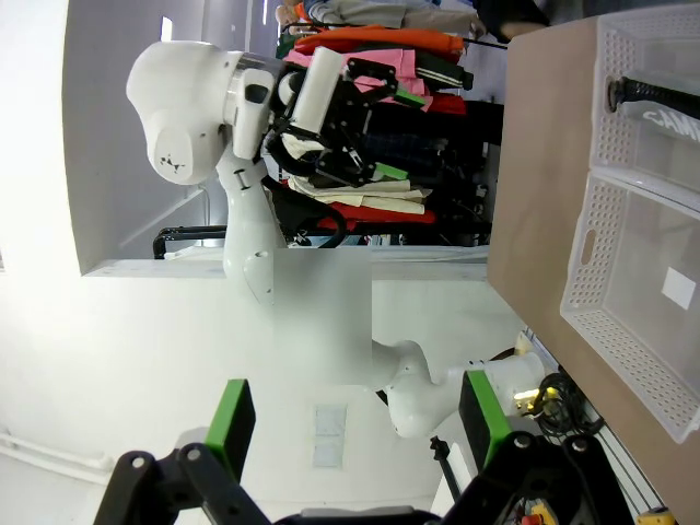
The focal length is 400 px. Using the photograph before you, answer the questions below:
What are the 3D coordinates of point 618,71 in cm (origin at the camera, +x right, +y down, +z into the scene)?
(34.6, -25.6, 38.7)

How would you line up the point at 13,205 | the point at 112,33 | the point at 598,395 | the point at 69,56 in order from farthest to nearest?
the point at 112,33
the point at 13,205
the point at 69,56
the point at 598,395

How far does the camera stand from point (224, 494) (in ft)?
0.25

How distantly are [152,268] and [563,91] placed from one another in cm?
194.6

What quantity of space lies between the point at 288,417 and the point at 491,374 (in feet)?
4.84

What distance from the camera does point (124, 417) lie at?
2.04 m

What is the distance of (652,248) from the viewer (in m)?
0.41

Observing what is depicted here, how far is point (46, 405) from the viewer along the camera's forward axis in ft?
6.58

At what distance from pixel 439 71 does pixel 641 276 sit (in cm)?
143.7

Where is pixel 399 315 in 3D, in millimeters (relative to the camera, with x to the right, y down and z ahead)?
(235, 231, 1936)

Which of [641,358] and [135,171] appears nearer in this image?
[641,358]

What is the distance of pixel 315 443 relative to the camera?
7.021 ft

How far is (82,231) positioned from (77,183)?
0.27 metres

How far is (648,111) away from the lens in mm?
328

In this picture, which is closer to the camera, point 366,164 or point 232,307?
point 366,164

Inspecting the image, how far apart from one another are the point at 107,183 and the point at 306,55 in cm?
144.2

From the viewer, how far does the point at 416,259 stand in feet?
6.98

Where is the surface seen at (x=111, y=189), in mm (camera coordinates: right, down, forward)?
(-1496, -489, 2126)

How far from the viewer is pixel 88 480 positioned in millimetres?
2203

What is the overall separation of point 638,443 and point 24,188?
256.9 centimetres

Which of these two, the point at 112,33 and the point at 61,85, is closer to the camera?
the point at 61,85

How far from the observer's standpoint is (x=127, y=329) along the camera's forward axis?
1.86 meters

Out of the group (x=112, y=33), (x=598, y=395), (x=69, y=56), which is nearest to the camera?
(x=598, y=395)
